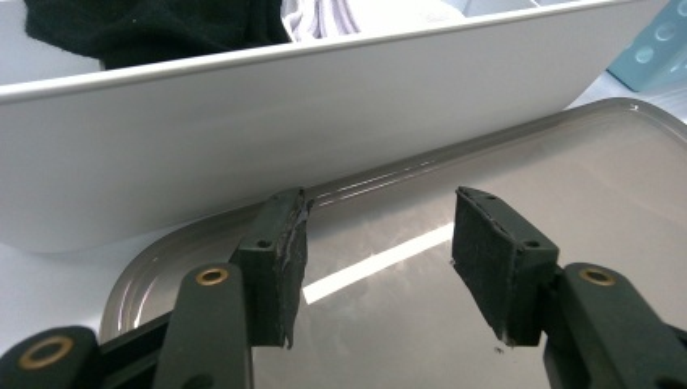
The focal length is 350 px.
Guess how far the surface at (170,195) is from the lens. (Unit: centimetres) The depth is 11.7 centimetres.
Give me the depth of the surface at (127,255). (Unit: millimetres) 128 millimetres.
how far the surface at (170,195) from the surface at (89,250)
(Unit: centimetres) They're about 4.1 centimetres apart.
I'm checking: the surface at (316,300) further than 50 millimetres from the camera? yes
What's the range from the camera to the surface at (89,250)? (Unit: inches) Around 5.0 inches.
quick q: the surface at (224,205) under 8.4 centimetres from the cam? no
